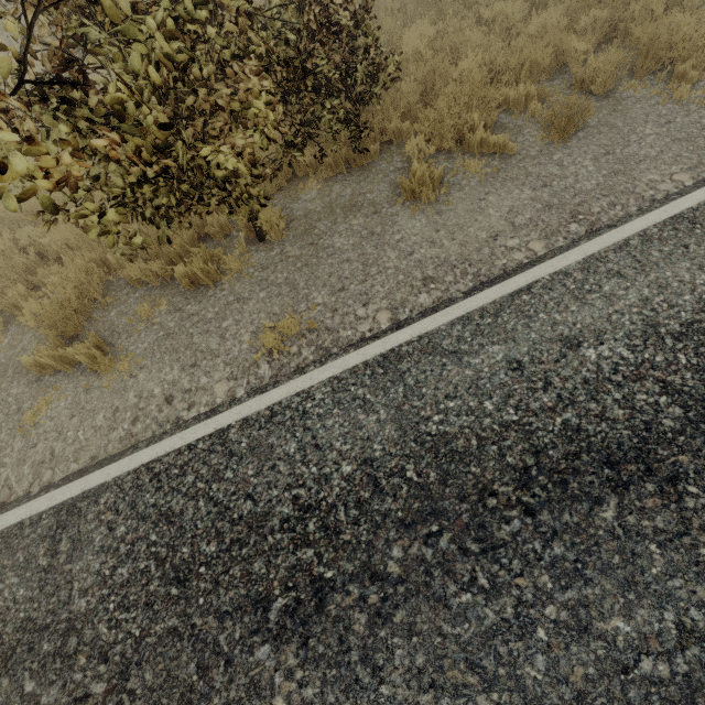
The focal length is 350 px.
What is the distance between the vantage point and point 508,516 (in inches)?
103

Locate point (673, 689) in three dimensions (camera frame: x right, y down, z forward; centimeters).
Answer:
(183, 191, 200)

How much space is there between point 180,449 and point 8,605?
1.78m

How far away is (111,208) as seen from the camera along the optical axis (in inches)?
97.1

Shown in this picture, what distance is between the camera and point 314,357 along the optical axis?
3896 millimetres

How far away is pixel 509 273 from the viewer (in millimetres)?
3898

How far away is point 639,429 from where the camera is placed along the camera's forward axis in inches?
108

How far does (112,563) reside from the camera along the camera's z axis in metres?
3.01

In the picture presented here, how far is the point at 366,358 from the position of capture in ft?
11.9

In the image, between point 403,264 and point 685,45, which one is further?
point 685,45

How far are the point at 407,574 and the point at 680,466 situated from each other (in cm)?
212

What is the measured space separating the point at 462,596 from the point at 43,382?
17.5 feet

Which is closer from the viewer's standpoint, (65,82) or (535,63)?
(65,82)

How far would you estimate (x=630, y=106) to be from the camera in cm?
510

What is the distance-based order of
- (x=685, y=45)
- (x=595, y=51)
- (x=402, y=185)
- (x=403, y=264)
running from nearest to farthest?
(x=403, y=264), (x=402, y=185), (x=685, y=45), (x=595, y=51)

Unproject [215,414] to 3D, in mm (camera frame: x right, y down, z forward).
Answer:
(-1421, 645, 3652)

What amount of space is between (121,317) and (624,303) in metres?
5.97

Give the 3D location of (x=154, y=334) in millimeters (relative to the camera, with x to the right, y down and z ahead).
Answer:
(-2577, -237, 4594)

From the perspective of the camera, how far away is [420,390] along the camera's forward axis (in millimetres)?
3291

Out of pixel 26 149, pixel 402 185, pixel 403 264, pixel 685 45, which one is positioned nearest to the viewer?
pixel 26 149

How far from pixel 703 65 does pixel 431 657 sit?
8.04 metres

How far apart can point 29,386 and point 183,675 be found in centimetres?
407

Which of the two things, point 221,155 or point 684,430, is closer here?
point 221,155
